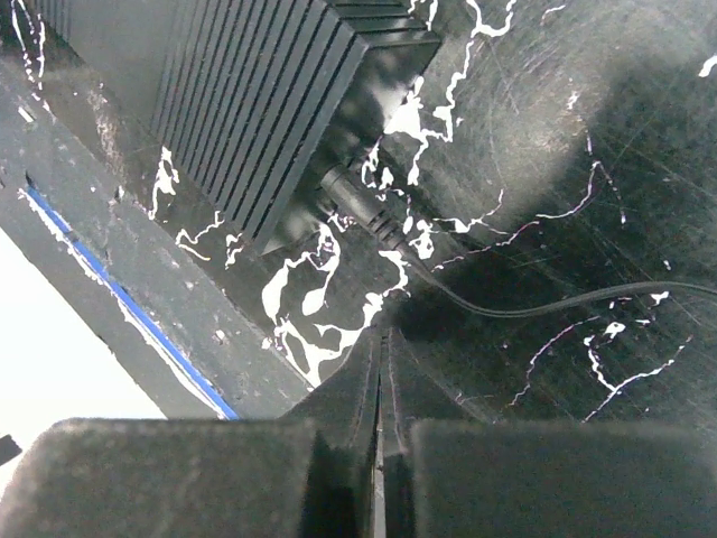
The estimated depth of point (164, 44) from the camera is 12.6 centimetres.
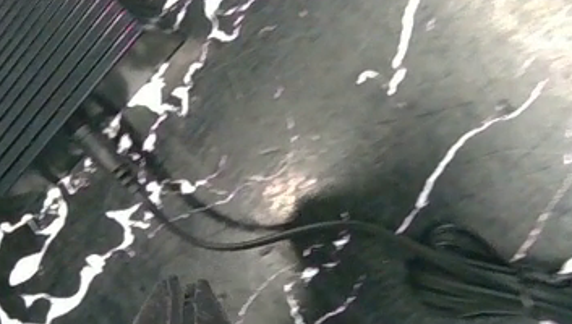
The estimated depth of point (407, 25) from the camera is 19.5 centimetres.
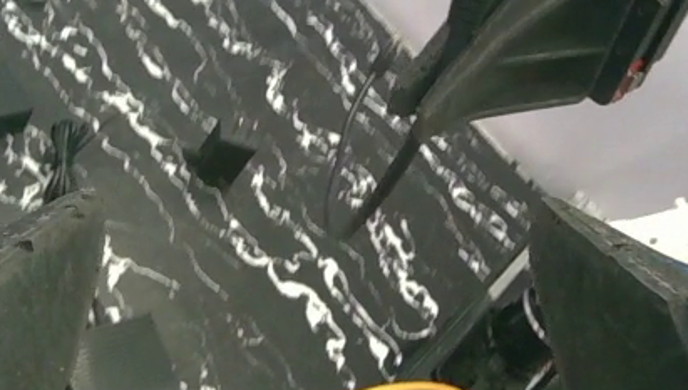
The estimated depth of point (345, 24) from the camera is 84.5 centimetres.
